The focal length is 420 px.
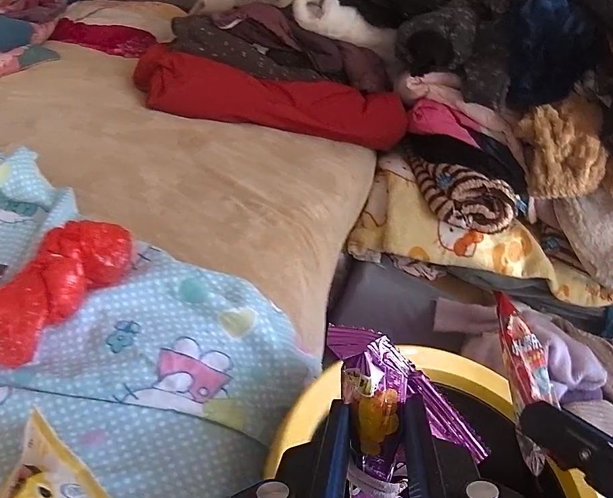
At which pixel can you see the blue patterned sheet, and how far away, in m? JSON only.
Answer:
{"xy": [135, 358], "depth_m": 0.261}

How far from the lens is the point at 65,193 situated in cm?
35.8

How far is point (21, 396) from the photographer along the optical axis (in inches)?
8.22

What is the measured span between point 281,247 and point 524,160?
1.914 feet

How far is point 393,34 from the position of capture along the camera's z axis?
2.669 ft

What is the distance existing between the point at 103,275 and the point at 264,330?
0.129 m

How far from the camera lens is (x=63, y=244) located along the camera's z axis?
26.5cm

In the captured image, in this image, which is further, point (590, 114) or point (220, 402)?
point (590, 114)

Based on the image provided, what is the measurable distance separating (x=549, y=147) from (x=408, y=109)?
30.1 cm

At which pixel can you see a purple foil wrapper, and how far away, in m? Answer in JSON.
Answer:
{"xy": [382, 398], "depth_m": 0.108}

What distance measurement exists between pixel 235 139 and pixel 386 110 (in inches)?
12.64

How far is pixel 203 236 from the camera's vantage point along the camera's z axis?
41.7 cm

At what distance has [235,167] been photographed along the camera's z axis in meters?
0.568

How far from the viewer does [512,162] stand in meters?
0.761

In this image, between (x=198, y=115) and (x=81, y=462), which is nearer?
(x=81, y=462)

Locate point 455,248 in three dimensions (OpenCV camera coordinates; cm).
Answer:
(29.5, -0.5, 79.4)

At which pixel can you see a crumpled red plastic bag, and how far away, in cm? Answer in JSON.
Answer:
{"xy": [40, 290], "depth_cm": 24.3}

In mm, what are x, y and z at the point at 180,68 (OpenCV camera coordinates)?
(-232, -325, 674)

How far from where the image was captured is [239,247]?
1.373 ft

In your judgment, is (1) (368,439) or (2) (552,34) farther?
(2) (552,34)
